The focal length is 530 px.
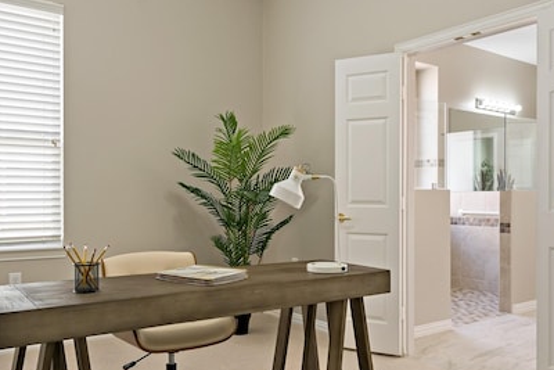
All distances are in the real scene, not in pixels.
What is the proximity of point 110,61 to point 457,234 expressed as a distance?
4277mm

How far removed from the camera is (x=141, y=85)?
4.42 metres

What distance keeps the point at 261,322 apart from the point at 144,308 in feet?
10.0

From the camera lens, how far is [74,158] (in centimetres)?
405

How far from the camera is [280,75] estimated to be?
505cm

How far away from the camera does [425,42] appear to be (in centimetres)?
368

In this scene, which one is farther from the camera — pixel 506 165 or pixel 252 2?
pixel 506 165

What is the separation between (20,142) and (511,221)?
15.1ft

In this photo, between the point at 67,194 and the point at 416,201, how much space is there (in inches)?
110

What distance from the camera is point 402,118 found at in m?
3.74

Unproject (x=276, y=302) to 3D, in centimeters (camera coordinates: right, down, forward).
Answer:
(0, 48, 214)

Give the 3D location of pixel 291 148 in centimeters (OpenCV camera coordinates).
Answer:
(13, -33, 489)

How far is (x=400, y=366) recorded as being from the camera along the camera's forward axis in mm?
3543

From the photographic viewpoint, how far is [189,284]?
206 centimetres

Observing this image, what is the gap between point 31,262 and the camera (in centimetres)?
382

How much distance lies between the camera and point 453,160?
248 inches

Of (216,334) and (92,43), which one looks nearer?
(216,334)

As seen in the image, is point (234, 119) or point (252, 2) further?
point (252, 2)

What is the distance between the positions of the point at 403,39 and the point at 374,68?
0.29 metres

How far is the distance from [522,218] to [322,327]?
8.26 ft

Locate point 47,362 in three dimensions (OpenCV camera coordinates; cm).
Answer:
(-79, 61, 179)

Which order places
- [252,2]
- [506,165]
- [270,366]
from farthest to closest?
1. [506,165]
2. [252,2]
3. [270,366]

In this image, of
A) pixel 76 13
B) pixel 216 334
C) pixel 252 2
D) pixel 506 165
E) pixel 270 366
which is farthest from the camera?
pixel 506 165
